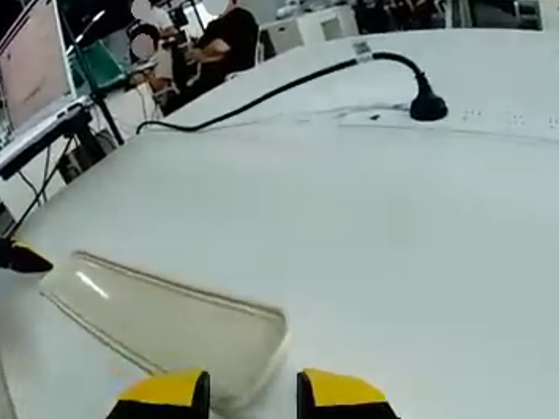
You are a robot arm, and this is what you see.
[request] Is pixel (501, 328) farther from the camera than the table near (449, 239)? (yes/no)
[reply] no
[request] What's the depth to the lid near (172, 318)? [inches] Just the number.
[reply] 6.7
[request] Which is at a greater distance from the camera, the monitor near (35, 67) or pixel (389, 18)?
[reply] pixel (389, 18)
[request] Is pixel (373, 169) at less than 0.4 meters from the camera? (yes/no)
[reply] yes
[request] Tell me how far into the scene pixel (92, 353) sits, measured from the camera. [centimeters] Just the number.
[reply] 16.3
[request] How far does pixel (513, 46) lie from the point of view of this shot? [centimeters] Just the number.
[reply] 41.7
